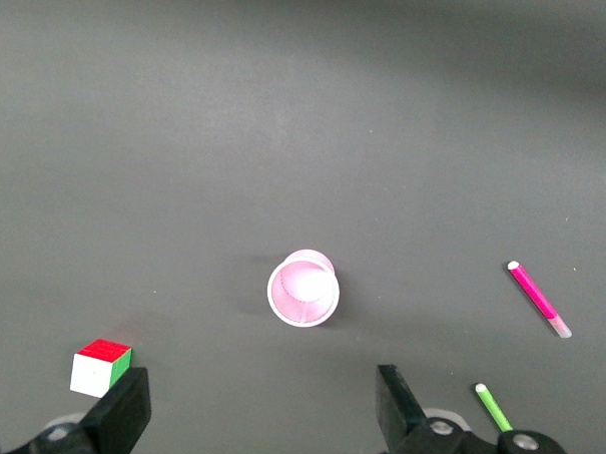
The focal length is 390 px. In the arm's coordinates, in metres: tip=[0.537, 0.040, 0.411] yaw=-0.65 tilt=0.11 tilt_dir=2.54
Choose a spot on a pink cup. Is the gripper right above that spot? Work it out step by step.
Pink cup: at (301, 286)
Spot straight below the gripper: (313, 262)
Gap right in the picture ≈ -0.017 m
Gap up in the picture ≈ -0.037 m
Picture right, in the arm's axes = (cos(yaw), sin(yaw)) = (cos(-0.65), sin(-0.65)) = (0.796, -0.605)
Picture up, in the arm's axes = (-sin(yaw), cos(yaw)) = (0.605, 0.796)
Move = gap right × picture right + gap up × picture up = -0.017 × (0.796, -0.605) + (-0.037) × (0.605, 0.796) = (-0.036, -0.019) m
New position = tip + move = (0.537, 0.040) + (-0.036, -0.019) = (0.501, 0.021) m
Distance to move = √((-0.036)² + (-0.019)²) = 0.041 m
Lined up (within 0.02 m)? 0.041 ≥ 0.02, so no
